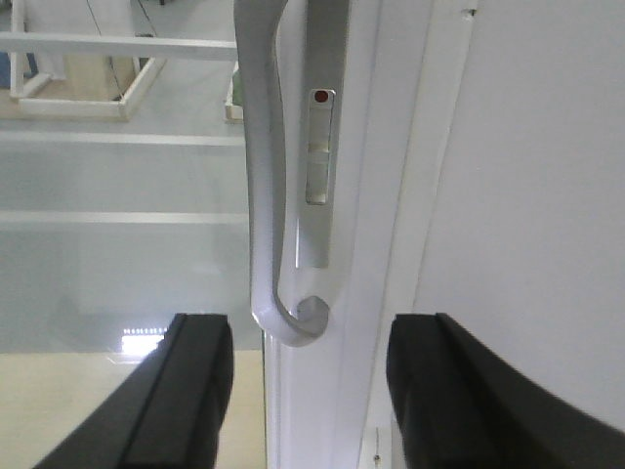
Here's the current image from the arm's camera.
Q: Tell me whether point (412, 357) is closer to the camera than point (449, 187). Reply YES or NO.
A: YES
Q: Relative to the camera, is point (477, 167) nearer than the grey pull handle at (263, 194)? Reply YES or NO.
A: NO
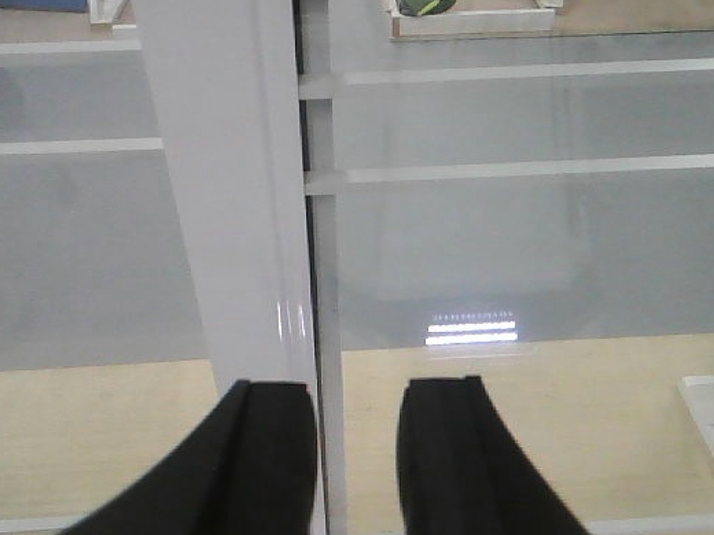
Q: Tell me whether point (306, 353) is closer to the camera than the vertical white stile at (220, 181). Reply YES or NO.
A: NO
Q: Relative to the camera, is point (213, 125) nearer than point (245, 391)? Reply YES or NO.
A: NO
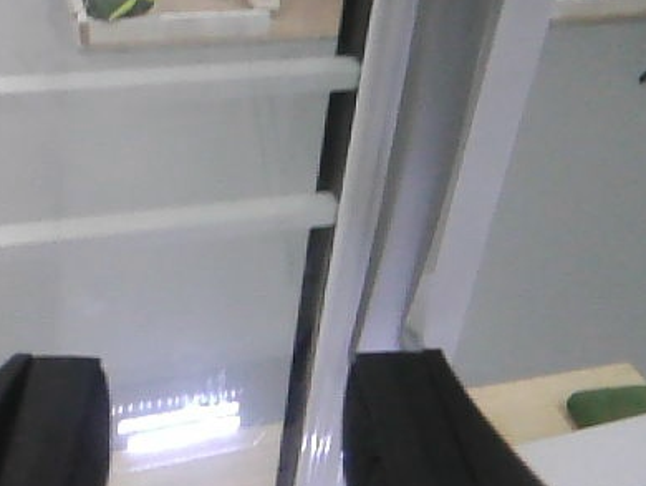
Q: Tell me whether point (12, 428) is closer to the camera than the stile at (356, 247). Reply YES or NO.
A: YES
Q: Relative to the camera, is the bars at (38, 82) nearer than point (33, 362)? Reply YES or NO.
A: NO
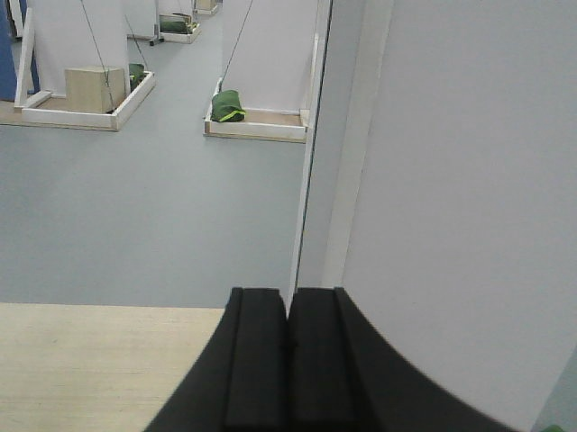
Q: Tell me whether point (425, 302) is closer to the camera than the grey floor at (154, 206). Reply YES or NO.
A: YES
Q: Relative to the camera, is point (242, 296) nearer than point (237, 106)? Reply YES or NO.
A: YES
